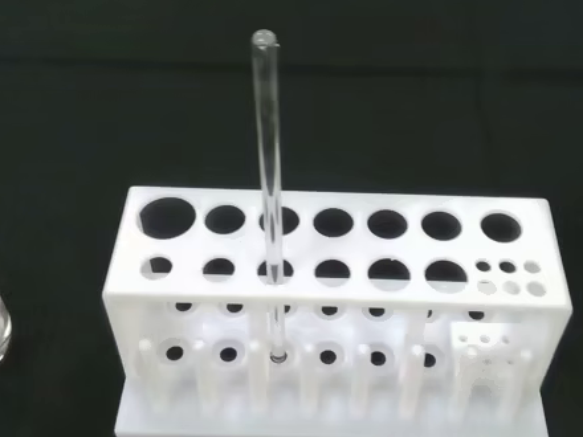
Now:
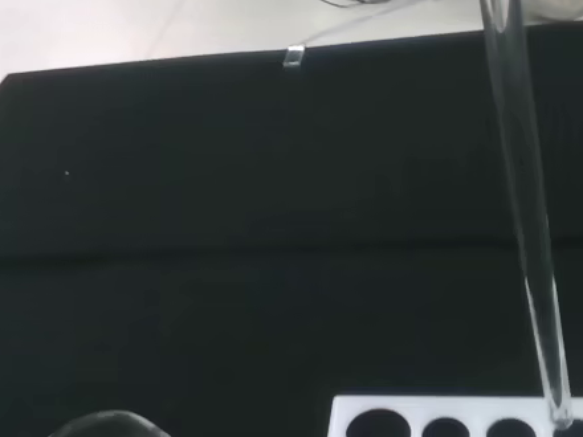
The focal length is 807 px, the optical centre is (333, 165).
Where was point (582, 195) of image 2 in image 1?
[376, 31]
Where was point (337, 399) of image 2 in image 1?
[132, 189]
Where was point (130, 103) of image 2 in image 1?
out of view
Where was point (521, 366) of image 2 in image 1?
[303, 174]
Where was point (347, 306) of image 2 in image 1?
[153, 117]
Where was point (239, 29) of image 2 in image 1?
out of view
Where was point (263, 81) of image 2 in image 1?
out of view
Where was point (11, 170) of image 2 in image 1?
out of view
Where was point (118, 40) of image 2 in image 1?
out of view
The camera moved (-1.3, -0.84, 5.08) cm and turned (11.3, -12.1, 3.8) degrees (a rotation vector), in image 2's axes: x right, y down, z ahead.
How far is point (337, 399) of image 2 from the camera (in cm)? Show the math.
Match in image 1: (132, 189)
Lens distortion: small
Corrected for the turn = (132, 189) rotated by (-11.3, 12.1, -3.8) degrees = (311, 356)
Disparity in y = 356 - 399 = -43 px
Pixels from centre = 356 - 165 = 191 px
Depth = (focal length * move down - pixels from centre * move ahead) / disparity = (807 * (-0.84) - 191 * 5.08) / (-43) = (-677.88 - 970.28) / (-43) = -1648.16 / (-43) = 38.3 cm
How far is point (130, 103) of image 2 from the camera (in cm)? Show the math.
Match in image 1: out of view, so can't triangulate
Depth by eye ≈ 84.4 cm
